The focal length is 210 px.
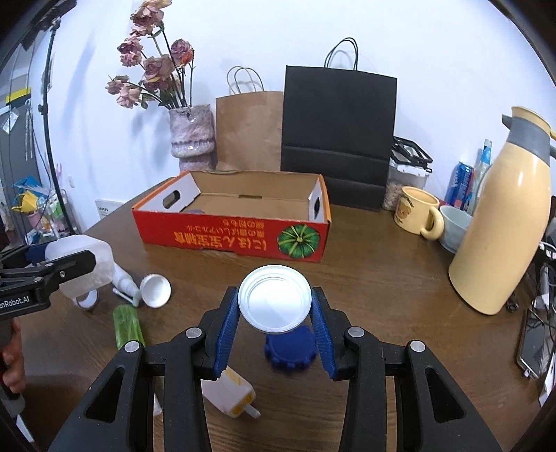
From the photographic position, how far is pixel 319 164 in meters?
0.454

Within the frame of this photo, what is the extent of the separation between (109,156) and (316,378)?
1.136 m

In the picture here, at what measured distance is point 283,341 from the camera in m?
0.185

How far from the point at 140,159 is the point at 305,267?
0.809 meters

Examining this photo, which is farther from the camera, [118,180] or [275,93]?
[118,180]

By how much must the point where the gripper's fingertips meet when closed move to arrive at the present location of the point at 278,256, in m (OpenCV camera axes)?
(0.005, -0.008, 0.181)

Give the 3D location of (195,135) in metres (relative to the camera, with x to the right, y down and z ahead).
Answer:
(-0.210, -0.270, 0.495)

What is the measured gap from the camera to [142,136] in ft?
2.137

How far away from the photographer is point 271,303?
0.110 meters

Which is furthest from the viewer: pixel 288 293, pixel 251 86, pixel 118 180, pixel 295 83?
pixel 118 180

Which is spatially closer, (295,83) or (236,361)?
(236,361)

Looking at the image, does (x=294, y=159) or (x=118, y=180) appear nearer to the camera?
(x=294, y=159)

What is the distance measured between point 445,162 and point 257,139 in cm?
53.2

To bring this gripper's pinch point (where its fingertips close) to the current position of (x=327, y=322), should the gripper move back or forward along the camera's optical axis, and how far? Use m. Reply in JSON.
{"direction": "back", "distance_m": 0.046}

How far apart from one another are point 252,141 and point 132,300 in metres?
0.449

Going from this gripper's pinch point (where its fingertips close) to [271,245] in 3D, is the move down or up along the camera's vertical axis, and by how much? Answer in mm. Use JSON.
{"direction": "up", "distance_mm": 24}

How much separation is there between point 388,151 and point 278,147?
262 mm

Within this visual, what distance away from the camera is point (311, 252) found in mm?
299

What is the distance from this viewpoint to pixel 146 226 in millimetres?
317

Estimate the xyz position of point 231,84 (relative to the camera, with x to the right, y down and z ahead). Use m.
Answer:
(-0.125, -0.434, 0.490)

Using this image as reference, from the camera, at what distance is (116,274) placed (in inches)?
9.23

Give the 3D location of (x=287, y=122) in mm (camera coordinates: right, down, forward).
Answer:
(27, -253, 426)

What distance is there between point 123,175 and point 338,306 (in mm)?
1022

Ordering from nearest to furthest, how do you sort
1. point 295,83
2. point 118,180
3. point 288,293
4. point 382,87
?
1. point 288,293
2. point 382,87
3. point 295,83
4. point 118,180

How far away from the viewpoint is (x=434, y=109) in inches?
14.64

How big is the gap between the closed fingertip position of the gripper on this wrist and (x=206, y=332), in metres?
0.061

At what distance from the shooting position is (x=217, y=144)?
560 mm
